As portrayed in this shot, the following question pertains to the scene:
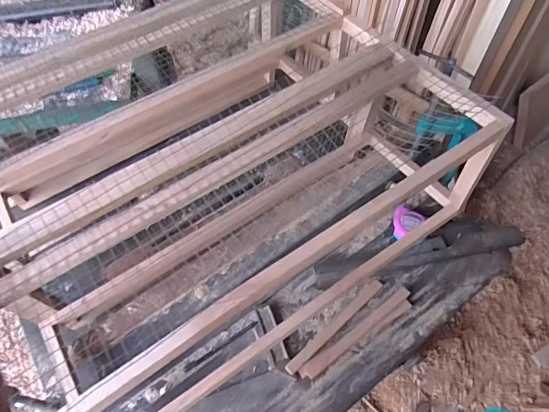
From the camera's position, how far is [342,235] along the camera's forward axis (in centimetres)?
44.8

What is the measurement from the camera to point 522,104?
158.7 cm

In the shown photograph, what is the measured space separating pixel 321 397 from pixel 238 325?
0.178m

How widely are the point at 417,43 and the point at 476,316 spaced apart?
1081mm

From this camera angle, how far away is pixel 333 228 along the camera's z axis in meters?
0.441

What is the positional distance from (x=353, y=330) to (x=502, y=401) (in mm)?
863

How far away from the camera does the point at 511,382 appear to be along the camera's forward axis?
1226mm

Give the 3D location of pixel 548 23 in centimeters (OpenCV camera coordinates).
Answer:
(106.8, -71.2, 154.6)

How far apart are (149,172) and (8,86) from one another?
1.034 feet

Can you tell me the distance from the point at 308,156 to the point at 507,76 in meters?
1.048

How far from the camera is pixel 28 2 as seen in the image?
1269 millimetres

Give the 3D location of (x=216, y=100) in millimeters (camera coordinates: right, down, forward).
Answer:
(-140, -253, 955)

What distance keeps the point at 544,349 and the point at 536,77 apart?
106.8cm

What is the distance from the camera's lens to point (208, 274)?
0.681 metres

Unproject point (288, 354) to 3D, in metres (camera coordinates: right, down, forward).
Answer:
(0.022, 0.241, 0.644)

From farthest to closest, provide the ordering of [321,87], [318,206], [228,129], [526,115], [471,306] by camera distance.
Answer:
[526,115], [471,306], [318,206], [321,87], [228,129]

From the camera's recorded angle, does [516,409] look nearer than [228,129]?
No

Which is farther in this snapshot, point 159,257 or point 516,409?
point 516,409

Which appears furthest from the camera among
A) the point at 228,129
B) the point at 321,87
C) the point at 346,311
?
the point at 346,311

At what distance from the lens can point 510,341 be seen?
4.249 feet

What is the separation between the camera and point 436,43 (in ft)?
4.958

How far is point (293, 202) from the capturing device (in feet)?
2.500

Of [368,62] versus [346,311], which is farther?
[346,311]
